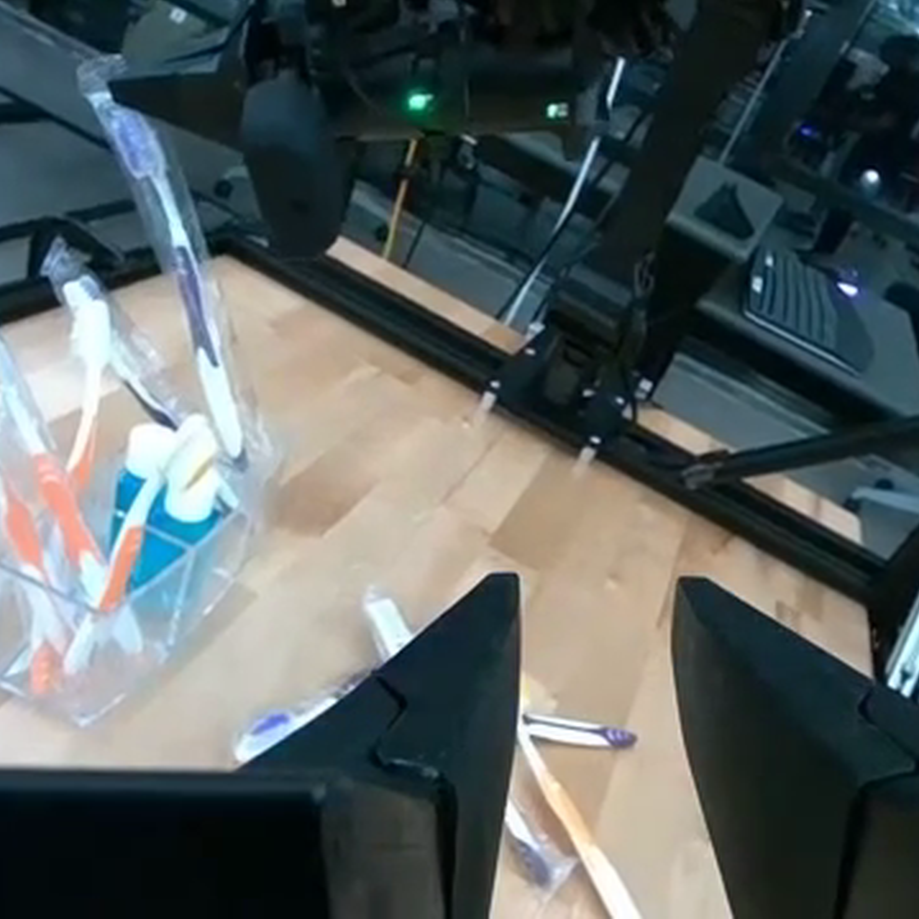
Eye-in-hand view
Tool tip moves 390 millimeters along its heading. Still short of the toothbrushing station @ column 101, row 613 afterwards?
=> No.
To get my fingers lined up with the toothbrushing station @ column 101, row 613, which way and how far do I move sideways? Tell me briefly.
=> 194 millimeters to the left, roughly.
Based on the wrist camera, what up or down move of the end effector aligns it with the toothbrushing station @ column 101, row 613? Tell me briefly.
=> Roughly 129 millimeters down.
